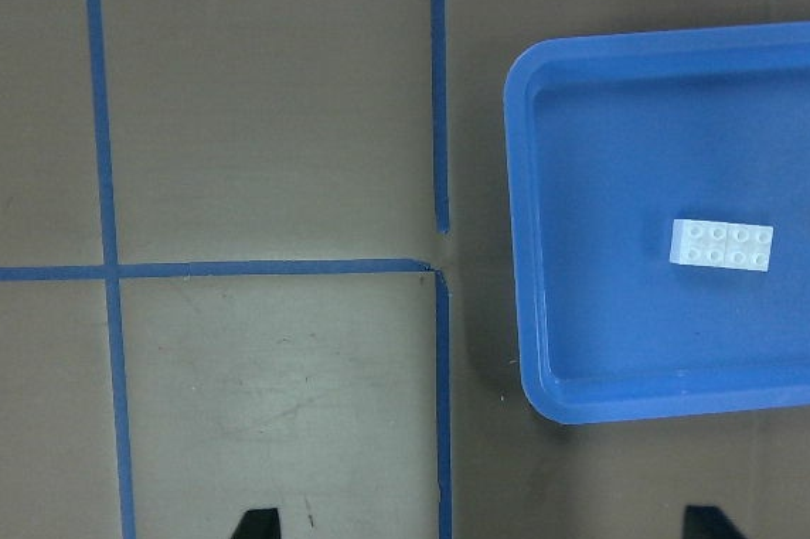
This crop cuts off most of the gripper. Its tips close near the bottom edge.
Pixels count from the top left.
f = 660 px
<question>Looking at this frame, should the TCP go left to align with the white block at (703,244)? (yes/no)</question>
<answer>No</answer>
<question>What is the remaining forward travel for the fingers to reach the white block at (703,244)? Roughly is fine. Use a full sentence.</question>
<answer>The fingertips would draw level with the white block at (703,244) after a forward move of 31 centimeters.</answer>
